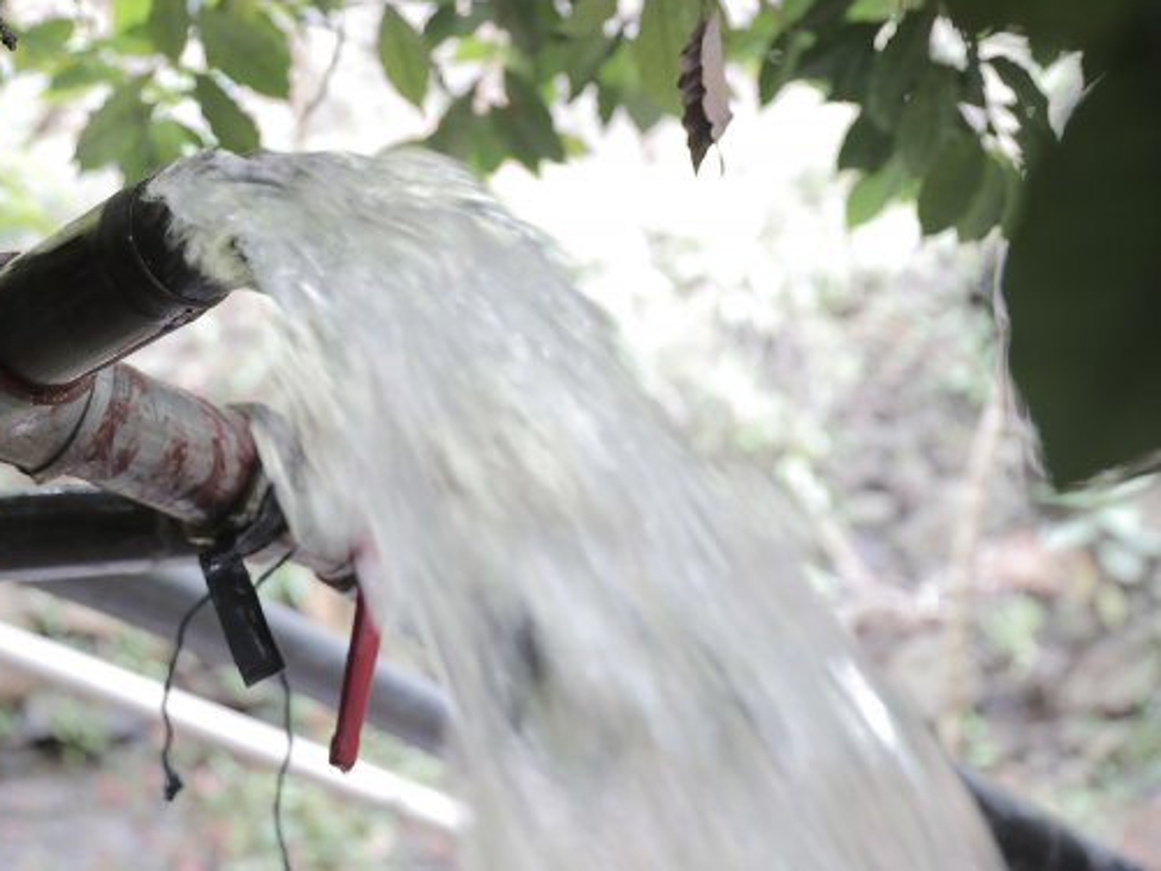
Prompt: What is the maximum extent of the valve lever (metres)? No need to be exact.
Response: About 0.1 meters

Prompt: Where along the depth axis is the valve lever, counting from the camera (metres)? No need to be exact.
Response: About 1.3 meters

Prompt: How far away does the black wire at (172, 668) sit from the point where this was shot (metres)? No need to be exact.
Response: About 1.4 meters

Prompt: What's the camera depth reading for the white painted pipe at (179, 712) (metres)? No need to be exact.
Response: About 2.0 meters

